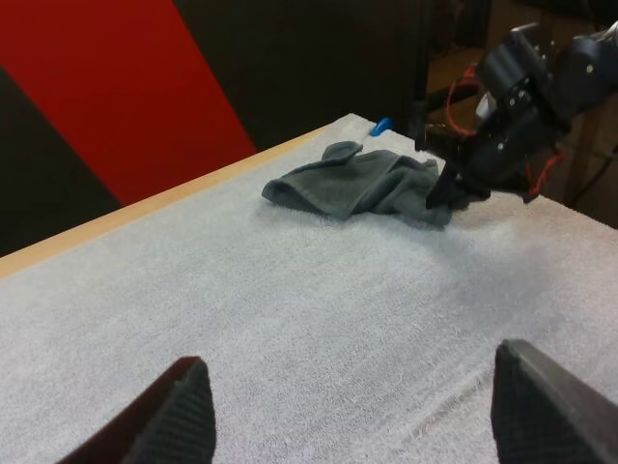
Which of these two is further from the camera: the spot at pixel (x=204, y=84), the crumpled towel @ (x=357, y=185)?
The spot at pixel (x=204, y=84)

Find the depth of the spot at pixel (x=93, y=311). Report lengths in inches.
About 23.9 in

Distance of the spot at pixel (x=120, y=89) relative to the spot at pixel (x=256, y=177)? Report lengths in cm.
About 34.5 cm

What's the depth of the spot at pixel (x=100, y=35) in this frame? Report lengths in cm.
About 92.9 cm

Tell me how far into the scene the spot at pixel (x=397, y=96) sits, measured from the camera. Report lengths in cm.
About 145.5 cm

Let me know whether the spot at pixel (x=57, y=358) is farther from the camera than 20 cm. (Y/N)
Y

